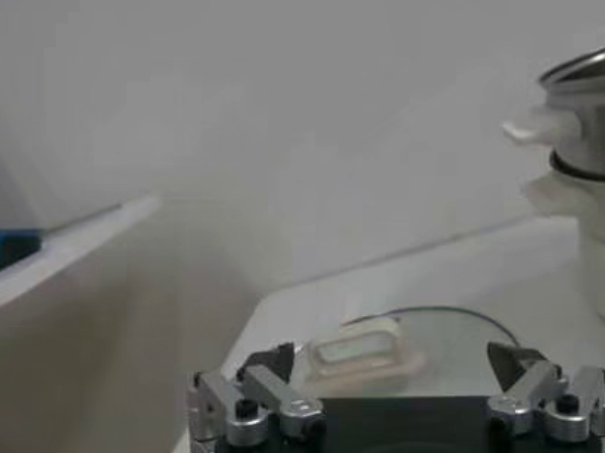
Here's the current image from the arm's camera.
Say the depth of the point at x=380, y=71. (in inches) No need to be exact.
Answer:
approximately 26 inches
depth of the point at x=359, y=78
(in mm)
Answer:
approximately 670 millimetres
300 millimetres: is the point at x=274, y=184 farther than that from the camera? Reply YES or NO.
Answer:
YES
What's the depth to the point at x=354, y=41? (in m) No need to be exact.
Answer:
approximately 0.66 metres
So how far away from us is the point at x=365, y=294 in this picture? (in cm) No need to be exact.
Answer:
approximately 65 centimetres
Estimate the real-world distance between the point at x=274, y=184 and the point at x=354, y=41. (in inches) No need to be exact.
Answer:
approximately 9 inches
